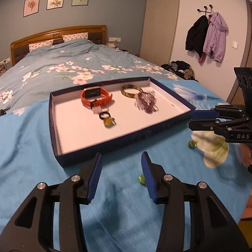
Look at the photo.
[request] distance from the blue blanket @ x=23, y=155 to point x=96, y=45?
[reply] My estimate is 76.1in.
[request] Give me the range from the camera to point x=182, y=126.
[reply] Roughly 9.5in from the viewpoint.
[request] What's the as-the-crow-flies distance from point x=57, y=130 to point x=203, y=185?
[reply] Best guess: 8.7in.
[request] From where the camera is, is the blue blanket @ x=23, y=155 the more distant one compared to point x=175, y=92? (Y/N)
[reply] N
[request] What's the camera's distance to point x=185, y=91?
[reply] Roughly 15.2in from the viewpoint.
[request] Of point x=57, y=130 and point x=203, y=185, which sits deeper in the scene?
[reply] Farther: point x=57, y=130
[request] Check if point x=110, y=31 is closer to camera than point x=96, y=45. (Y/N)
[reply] N
